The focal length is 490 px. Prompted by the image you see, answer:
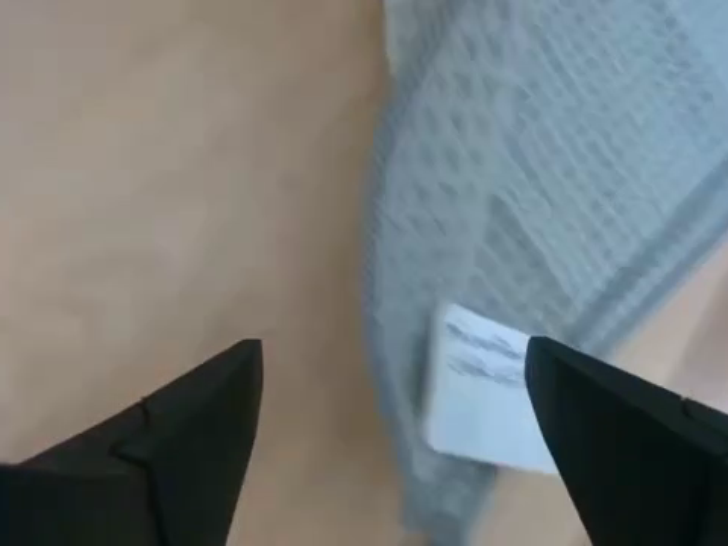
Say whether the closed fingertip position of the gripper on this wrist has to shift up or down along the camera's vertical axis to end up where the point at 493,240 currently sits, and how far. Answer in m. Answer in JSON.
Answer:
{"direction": "up", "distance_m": 0.030}

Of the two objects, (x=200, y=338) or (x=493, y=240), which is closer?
(x=200, y=338)

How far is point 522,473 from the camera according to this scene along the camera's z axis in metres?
0.151

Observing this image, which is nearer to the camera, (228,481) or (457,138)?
(228,481)

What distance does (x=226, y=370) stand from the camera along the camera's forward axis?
3.38 inches

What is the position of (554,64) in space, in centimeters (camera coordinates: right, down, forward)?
(6.6, -7.3, 17.2)

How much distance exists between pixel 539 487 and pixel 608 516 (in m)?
0.078

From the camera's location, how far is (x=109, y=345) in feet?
0.402

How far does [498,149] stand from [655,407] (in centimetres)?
10.7

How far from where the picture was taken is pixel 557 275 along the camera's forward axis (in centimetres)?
16.2

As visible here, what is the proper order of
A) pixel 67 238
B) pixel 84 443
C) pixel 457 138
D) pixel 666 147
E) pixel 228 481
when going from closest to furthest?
pixel 84 443
pixel 228 481
pixel 67 238
pixel 457 138
pixel 666 147

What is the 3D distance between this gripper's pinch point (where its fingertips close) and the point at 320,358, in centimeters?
3.4

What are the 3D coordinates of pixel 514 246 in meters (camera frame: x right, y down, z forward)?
(0.048, -0.009, 0.159)

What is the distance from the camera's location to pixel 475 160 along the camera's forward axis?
158 mm

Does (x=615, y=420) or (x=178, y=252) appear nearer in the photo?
(x=615, y=420)

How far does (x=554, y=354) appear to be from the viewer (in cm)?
9.7

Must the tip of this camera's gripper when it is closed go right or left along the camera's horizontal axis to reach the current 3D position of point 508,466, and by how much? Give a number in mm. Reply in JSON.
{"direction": "right", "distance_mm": 33}

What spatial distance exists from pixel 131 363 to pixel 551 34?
17.2cm

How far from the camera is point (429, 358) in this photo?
0.136m

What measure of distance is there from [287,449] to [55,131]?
0.339ft

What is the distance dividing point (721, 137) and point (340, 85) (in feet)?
0.495

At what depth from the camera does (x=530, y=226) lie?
161 millimetres

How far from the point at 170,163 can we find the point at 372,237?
60mm

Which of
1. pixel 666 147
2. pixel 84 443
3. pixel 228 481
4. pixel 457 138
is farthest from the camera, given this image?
pixel 666 147

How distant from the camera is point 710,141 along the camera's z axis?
0.619 ft

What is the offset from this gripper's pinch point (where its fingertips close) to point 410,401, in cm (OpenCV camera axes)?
(0.5, 1.6, 2.7)

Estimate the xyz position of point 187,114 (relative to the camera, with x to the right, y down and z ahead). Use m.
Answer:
(-0.049, -0.044, 0.134)
